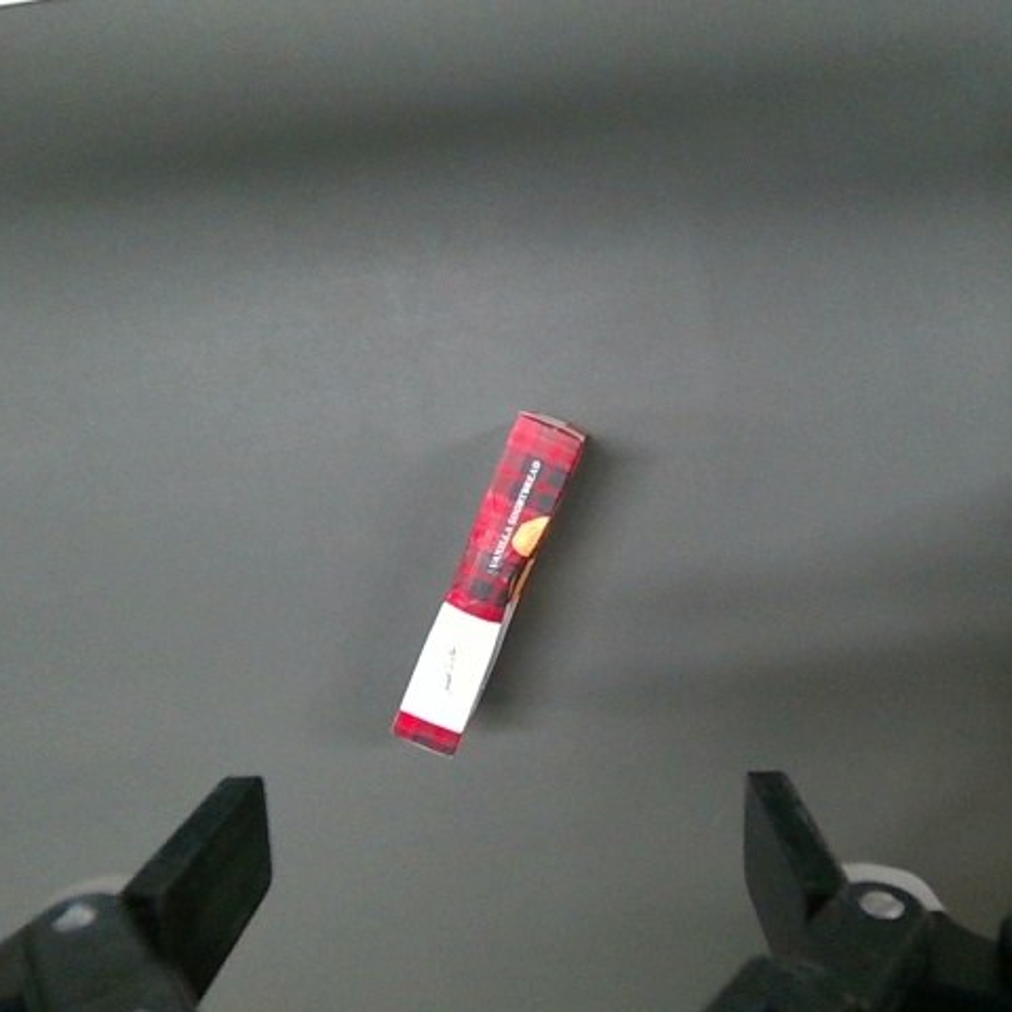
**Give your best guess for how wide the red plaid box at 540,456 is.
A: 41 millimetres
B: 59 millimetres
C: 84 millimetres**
A

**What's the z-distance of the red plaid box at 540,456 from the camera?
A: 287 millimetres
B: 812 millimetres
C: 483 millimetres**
C

